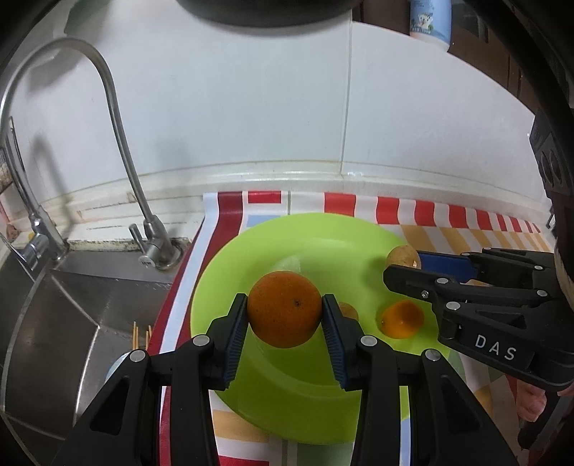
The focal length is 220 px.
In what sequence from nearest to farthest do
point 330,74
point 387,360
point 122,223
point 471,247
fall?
point 387,360 → point 330,74 → point 471,247 → point 122,223

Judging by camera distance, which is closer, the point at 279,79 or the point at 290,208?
the point at 279,79

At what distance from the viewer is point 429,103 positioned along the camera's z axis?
191 mm

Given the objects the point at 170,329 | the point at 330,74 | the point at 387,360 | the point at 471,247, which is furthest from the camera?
the point at 471,247

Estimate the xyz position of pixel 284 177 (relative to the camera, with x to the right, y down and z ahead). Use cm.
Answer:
(0.0, -8.1, 26.5)

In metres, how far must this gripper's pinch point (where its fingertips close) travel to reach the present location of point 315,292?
0.023

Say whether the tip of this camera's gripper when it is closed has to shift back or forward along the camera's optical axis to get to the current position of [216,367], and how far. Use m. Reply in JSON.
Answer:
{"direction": "back", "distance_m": 0.060}

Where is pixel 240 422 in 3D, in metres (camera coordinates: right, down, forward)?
(-0.030, 0.121, 0.110)

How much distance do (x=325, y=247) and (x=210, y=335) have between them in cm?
16.2

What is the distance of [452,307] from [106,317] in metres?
0.310

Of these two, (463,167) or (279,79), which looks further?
(463,167)

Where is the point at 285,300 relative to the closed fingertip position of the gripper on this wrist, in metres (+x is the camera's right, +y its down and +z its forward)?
(0.001, -0.007, -0.024)

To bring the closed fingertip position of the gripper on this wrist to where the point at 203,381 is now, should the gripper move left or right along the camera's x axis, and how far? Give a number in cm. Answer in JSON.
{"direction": "left", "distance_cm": 2.8}

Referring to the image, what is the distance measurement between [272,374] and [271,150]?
23.7cm

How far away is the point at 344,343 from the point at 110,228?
36.6 centimetres

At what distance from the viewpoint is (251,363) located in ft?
0.448

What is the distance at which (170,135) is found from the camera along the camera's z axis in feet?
0.751

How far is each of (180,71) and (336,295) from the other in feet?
0.957

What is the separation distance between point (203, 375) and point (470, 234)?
0.374m

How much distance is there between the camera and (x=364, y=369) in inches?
2.72

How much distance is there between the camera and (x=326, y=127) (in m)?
0.230

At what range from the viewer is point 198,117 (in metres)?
0.218

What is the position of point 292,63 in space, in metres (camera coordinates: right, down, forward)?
(0.009, -0.192, 0.177)

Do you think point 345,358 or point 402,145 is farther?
point 402,145

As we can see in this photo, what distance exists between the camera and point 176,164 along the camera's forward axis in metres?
0.259

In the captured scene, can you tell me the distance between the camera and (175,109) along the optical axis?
0.675 ft

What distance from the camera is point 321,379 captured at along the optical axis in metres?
0.131
